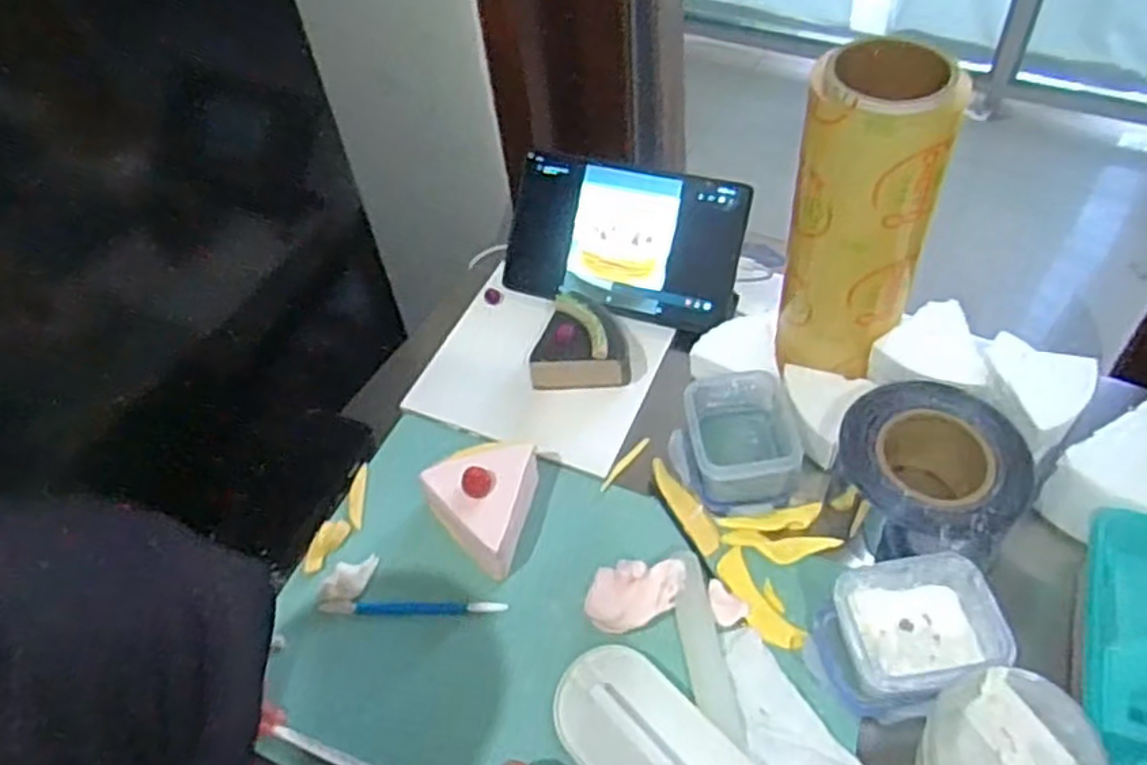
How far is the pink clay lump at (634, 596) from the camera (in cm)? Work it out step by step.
Edge pixels: (585, 596), (676, 596)
Actual size across the line of sight ≈ 7.0 cm
Size in the image = 676 − 585 = 91 px
Focal length ≈ 820 px
Depth = focal length × actual size / size in the image = 820 × 7.0 / 91 = 63.1 cm
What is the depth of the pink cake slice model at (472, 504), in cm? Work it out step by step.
Edge pixels: (495, 443), (495, 580)
Actual size across the line of sight ≈ 11.3 cm
Size in the image = 580 − 443 = 137 px
Depth = focal length × actual size / size in the image = 820 × 11.3 / 137 = 67.6 cm
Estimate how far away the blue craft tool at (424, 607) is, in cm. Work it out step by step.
Edge pixels: (319, 609), (508, 609)
Actual size across the line of sight ≈ 14.9 cm
Size in the image = 508 − 319 = 189 px
Depth = focal length × actual size / size in the image = 820 × 14.9 / 189 = 64.6 cm
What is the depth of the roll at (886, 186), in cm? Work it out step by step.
Edge pixels: (897, 39), (846, 377)
Actual size across the line of sight ≈ 27.5 cm
Size in the image = √((897 − 846)² + (377 − 39)²) = 342 px
Depth = focal length × actual size / size in the image = 820 × 27.5 / 342 = 65.9 cm
